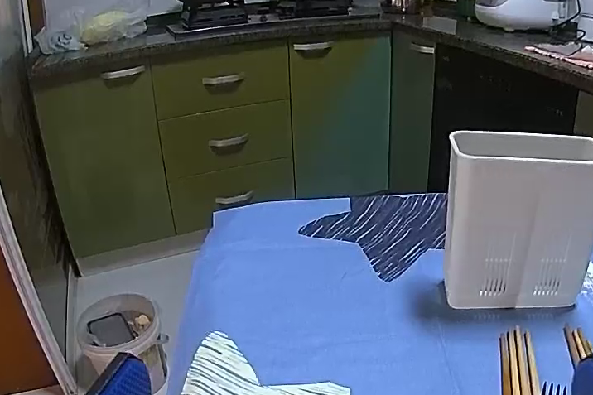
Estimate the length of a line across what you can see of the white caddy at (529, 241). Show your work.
Physical size ≈ 16.7 cm
Endpoints: (526, 309), (534, 133)
Size in the image = √((534 - 526)² + (309 - 133)²) = 176 px
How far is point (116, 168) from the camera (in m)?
1.578
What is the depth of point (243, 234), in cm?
60.8
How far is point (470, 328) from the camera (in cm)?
45.4
